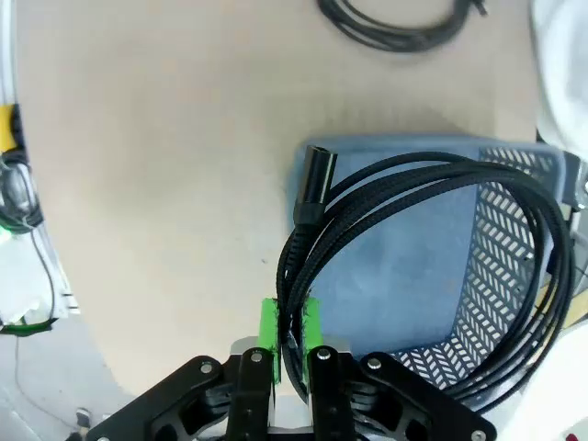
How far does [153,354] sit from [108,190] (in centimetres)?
23.0

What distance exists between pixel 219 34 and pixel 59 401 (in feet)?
7.889

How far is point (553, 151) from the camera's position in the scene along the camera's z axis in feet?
0.639

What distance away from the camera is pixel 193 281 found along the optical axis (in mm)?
362

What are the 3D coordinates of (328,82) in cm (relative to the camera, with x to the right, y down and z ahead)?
(3.1, -13.6, 28.8)

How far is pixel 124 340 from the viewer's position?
0.394m

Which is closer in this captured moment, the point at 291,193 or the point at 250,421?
the point at 250,421

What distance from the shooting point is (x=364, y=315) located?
0.390 meters

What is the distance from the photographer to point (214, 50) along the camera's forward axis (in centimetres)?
27.0

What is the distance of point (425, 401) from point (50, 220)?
1.353ft

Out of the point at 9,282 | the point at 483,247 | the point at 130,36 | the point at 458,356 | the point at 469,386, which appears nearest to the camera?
the point at 469,386

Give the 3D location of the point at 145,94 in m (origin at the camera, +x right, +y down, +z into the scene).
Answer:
(-0.144, -0.129, 0.281)

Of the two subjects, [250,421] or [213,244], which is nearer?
[250,421]

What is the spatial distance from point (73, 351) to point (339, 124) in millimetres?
1818

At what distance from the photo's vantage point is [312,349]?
106 mm

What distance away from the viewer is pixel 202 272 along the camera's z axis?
358mm

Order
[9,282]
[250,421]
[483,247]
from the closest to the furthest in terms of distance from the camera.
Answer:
[250,421], [483,247], [9,282]

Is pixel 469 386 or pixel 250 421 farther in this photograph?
pixel 469 386

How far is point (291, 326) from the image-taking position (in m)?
0.141

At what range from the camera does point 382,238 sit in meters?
0.350

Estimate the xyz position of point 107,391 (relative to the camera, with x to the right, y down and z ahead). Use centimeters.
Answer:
(-106.9, 93.8, 152.9)

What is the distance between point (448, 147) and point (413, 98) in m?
0.063

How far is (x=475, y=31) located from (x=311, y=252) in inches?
12.28
